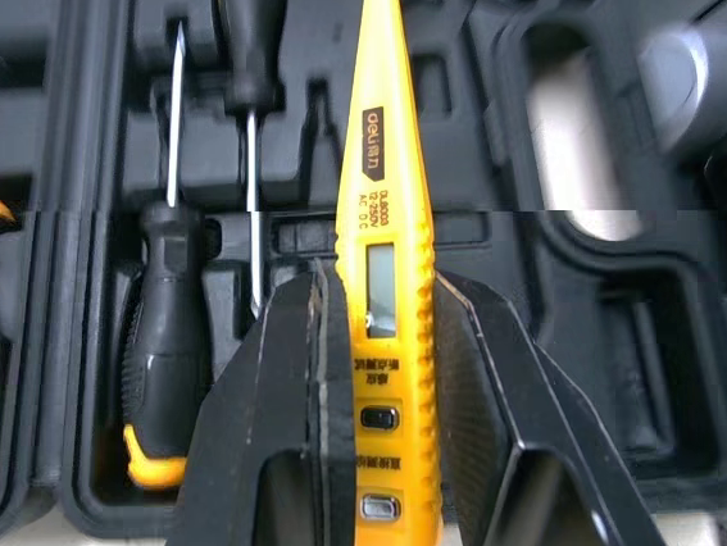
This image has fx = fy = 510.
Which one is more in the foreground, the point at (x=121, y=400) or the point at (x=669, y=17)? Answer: Going with the point at (x=121, y=400).
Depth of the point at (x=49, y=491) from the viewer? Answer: Roughly 13.9 cm.
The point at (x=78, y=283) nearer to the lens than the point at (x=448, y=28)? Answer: yes
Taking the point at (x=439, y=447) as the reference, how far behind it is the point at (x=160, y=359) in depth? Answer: Close to 5.8 cm.
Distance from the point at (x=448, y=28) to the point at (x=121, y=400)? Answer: Straight line: 17.2 cm.
